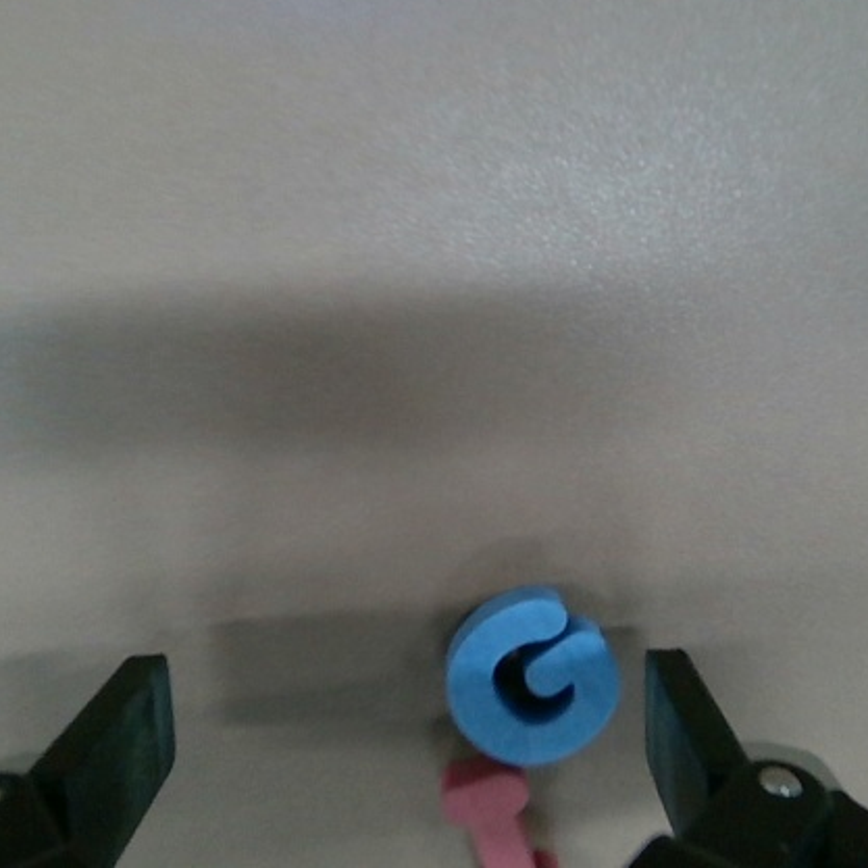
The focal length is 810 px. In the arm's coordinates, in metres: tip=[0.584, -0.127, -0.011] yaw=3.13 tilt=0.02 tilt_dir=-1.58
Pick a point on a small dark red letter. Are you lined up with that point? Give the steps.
Small dark red letter: pixel (490, 808)
Spot straight below the gripper: (409, 664)
Error right in the picture ≈ 0.016 m
Error up in the picture ≈ -0.024 m
Picture right, in the arm's axes = (cos(yaw), sin(yaw)) = (cos(3.13), sin(3.13)) = (-1.000, 0.012)
Picture up, in the arm's axes = (-sin(yaw), cos(yaw)) = (-0.012, -1.000)
Move = error right × picture right + error up × picture up = 0.016 × (-1.000, 0.012) + (-0.024) × (-0.012, -1.000) = (-0.016, 0.024) m
Target = tip + move = (0.584, -0.127) + (-0.016, 0.024) = (0.568, -0.103) m
Distance to move = √((-0.016)² + 0.024²) = 0.029 m
Lined up (within 0.02 m)? 0.029 ≥ 0.02, so no
